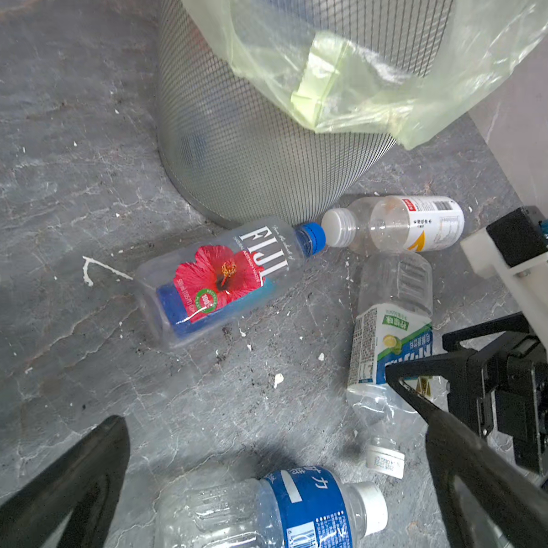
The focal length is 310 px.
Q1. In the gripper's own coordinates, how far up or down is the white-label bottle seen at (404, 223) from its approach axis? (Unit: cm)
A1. You'd move 3.1 cm down.

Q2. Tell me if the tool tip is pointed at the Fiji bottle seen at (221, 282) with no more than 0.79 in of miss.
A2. no

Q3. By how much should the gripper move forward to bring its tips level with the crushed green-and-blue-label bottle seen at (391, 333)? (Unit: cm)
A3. Roughly 16.1 cm ahead of the tips.

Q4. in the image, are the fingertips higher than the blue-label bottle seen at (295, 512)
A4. Yes.

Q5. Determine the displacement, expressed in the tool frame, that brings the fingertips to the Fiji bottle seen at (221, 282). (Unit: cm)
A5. Using the gripper's own axes, the move from the fingertips to the Fiji bottle seen at (221, 282) is 4.2 cm left, 2.6 cm down and 13.3 cm forward.

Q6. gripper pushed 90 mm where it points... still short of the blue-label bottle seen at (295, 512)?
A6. no

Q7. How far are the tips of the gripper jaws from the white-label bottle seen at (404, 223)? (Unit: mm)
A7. About 302 mm straight-line.

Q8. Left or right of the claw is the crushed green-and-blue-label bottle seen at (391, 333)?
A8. Hmm, right.

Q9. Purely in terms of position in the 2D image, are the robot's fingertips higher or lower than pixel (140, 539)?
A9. In the 2D image, the robot's fingertips appear higher than pixel (140, 539).

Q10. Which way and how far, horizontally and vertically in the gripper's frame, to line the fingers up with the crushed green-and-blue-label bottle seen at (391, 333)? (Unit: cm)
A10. Shift 10.3 cm right and 9.2 cm down.

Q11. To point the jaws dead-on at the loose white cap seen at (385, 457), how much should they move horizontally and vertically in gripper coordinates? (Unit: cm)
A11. It's 8.9 cm right and 16.2 cm down in the gripper's frame.

